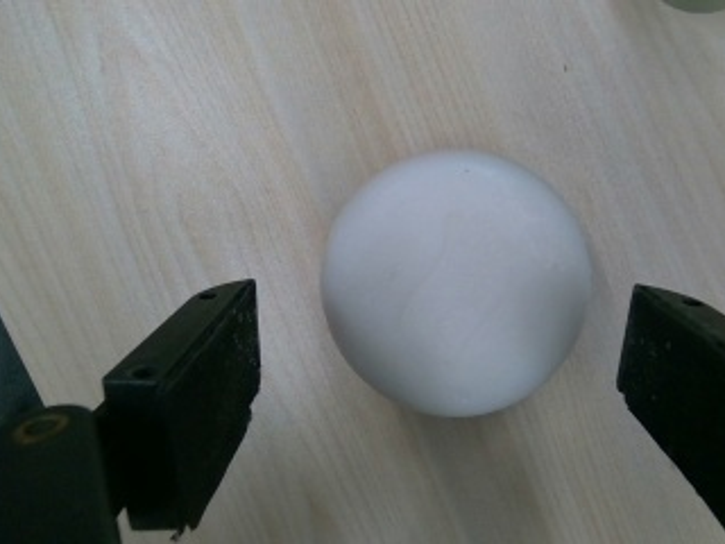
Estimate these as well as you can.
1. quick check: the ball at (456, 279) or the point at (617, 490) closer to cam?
ball at (456, 279)
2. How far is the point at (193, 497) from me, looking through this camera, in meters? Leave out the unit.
0.071
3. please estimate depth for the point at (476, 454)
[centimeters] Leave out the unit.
15.5
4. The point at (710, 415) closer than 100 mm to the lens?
yes
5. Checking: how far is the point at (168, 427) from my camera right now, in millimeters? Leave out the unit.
66
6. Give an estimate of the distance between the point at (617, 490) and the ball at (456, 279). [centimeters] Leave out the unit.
9.9
